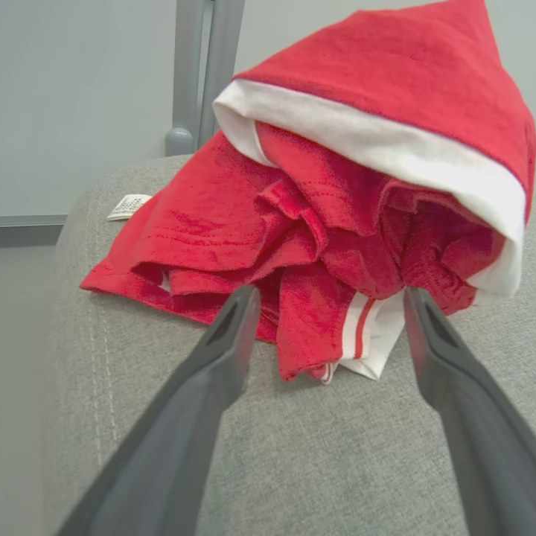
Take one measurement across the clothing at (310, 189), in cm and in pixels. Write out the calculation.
Physical span ~ 15.0 cm
Edges: (239, 73), (399, 333)
Span in pixels = sqrt((399 - 239)**2 + (333 - 73)**2) = 305 px
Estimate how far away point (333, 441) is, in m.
0.16
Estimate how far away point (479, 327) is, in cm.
22.5
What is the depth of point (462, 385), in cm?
7.5
